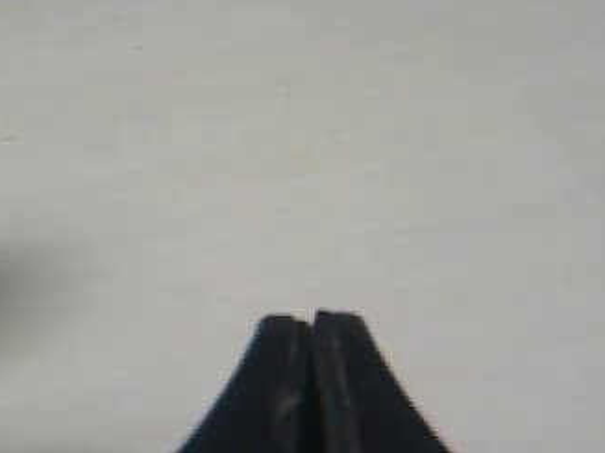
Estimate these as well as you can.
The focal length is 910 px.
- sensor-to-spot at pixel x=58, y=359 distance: 14.0 inches.
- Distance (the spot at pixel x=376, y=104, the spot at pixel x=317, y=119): 1.3 inches.
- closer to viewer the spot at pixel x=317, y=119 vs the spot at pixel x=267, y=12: The spot at pixel x=317, y=119.
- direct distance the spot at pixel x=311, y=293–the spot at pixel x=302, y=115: 5.0 inches.
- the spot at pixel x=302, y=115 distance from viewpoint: 18.3 inches.
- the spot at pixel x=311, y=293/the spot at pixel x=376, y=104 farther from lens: The spot at pixel x=376, y=104.
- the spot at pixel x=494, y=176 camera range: 16.3 inches.
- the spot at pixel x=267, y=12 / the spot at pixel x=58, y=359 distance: 11.0 inches.
